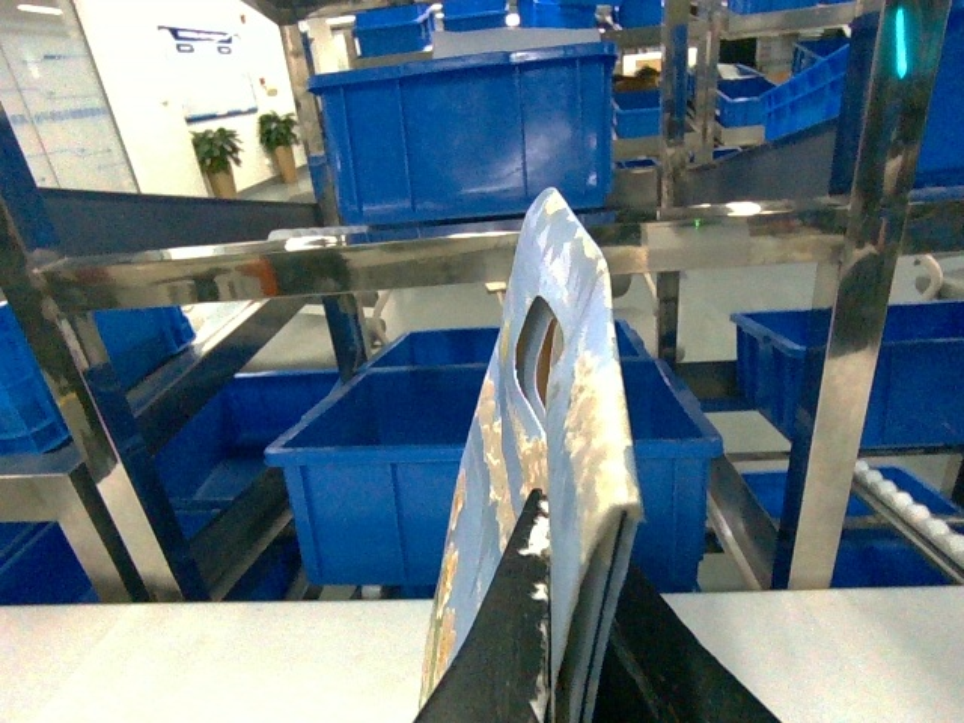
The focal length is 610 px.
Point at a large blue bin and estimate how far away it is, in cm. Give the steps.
Pixel: (449, 136)
Edge pixels: (327, 148), (610, 123)
Size in pixels = sqrt((610 - 327)^2 + (148 - 123)^2) = 284 px
Actual size: about 32.4 cm
Distance = focal length * actual size / size in pixels = 610 * 32.4 / 284 = 69.6 cm
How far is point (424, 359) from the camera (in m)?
1.212
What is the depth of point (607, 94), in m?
0.661
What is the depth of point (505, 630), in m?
0.067
